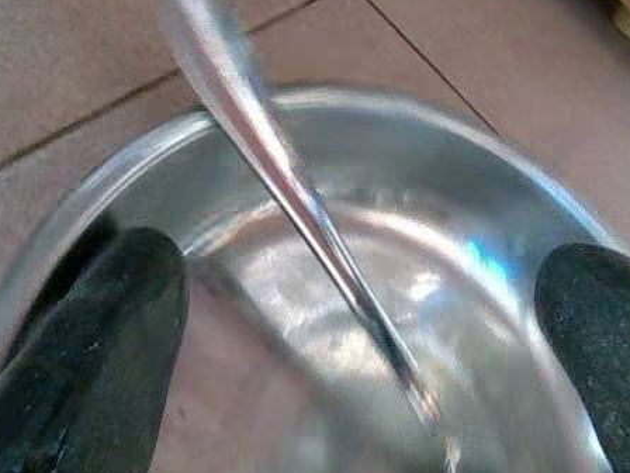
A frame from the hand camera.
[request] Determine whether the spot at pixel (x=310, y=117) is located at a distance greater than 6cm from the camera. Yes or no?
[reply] Yes
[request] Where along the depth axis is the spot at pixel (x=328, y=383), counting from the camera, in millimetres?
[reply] Roughly 139mm
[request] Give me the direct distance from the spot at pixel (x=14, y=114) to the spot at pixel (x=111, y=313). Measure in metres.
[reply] Roughly 0.085m
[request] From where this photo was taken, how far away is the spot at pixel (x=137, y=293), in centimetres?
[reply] Roughly 7.9cm
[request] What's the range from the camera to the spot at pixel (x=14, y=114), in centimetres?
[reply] Roughly 13.4cm
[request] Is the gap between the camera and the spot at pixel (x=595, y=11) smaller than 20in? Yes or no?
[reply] Yes
